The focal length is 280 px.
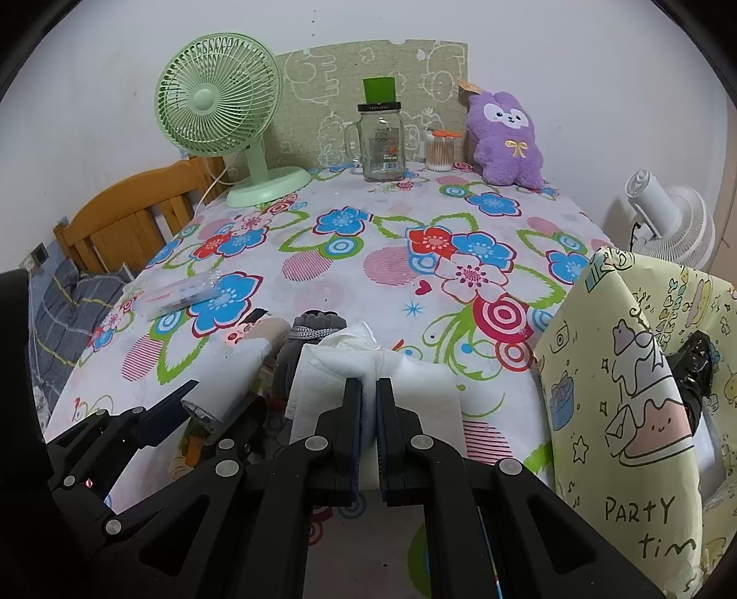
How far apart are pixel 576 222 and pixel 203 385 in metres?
0.474

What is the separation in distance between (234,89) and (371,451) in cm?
44.7

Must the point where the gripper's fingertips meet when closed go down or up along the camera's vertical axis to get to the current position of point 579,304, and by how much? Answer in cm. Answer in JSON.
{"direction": "up", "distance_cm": 4.2}

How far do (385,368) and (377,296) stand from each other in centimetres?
11.5

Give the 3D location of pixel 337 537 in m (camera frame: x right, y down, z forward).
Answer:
(-0.015, 0.114, 0.114)

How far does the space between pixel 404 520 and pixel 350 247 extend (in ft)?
0.844

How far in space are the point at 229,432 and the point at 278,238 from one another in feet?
0.896

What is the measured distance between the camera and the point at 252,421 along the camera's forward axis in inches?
5.14

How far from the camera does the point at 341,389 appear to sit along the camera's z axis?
0.404 ft

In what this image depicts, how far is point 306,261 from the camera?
289 millimetres

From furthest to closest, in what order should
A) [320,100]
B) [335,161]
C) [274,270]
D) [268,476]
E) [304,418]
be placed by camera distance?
[335,161] → [320,100] → [274,270] → [304,418] → [268,476]

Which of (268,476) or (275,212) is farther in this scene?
(275,212)

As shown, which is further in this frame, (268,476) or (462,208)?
(462,208)

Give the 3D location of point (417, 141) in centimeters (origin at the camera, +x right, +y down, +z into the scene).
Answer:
(10.8, -37.0, 51.2)

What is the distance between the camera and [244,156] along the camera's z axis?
0.546 meters

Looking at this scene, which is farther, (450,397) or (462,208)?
(462,208)

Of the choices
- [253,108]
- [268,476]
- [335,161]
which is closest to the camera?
[268,476]

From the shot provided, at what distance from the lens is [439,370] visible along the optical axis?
0.136 m

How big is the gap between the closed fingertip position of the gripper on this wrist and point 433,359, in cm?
7.4

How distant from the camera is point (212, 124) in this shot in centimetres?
30.3

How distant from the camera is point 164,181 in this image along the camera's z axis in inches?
21.03

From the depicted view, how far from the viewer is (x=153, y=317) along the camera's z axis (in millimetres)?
249

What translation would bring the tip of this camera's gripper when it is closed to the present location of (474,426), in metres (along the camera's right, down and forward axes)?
(0.063, 0.029, 0.022)

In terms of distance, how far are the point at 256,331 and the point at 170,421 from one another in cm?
8.3

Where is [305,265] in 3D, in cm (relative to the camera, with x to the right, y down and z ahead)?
(-6.2, -5.2, 28.3)

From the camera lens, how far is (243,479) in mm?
62

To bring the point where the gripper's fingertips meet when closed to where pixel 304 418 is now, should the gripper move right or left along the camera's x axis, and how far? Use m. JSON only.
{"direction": "left", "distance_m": 0.029}
